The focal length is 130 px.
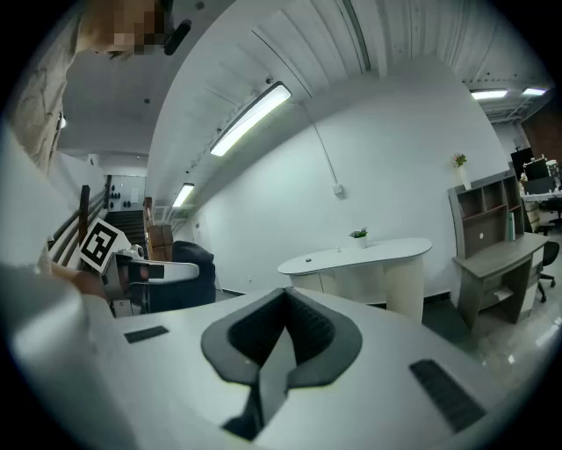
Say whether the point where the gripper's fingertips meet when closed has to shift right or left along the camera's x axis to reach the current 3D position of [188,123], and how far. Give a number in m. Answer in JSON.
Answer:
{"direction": "left", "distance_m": 1.075}

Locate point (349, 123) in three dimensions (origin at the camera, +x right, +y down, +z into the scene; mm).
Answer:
(627, -1000, 1042)

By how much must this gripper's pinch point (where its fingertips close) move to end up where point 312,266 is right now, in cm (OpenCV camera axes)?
(18.7, 22.8, 75.2)

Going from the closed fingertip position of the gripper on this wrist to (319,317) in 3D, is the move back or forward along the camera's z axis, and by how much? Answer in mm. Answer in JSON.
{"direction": "back", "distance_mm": 38}

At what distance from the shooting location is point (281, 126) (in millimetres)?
1432

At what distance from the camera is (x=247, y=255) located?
6.356 ft

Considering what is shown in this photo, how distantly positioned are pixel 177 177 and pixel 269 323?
272.9 cm

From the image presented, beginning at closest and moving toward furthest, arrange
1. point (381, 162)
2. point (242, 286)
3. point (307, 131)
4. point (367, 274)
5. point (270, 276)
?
1. point (381, 162)
2. point (367, 274)
3. point (307, 131)
4. point (270, 276)
5. point (242, 286)

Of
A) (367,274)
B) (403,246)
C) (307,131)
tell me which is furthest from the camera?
(307,131)

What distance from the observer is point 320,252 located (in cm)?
122.4

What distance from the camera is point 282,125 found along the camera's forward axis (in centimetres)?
142.6

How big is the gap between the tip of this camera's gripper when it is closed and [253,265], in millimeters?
1926

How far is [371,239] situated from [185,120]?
225.3cm

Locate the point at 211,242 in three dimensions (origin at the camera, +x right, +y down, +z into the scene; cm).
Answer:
(-151.7, 35.0, 249.3)

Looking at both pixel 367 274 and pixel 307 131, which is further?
pixel 307 131

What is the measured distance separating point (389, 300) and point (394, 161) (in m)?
1.102

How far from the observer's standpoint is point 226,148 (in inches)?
50.58

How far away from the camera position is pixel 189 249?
18.7 centimetres

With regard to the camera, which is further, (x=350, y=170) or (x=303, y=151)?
(x=303, y=151)

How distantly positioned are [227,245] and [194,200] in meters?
1.643

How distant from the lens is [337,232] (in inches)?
48.59

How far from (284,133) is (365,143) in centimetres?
94.4

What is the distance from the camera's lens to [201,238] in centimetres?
273.5

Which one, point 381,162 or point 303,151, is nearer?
point 381,162

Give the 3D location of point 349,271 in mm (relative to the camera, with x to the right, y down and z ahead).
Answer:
(646, 461, 1211)

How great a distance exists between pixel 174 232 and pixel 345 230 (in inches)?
191.68

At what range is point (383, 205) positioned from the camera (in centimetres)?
99.2
